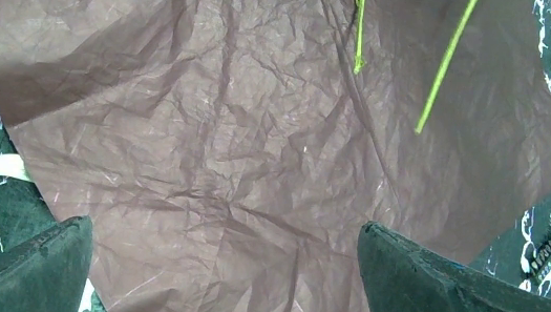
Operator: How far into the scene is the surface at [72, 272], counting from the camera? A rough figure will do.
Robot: 13 cm
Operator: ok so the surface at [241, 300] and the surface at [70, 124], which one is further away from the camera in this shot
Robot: the surface at [241, 300]
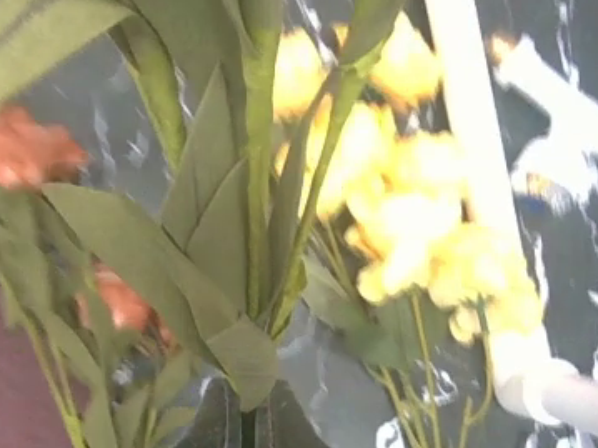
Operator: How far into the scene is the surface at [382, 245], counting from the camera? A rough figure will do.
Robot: 36 cm
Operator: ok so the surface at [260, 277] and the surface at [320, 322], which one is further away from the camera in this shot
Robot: the surface at [320, 322]
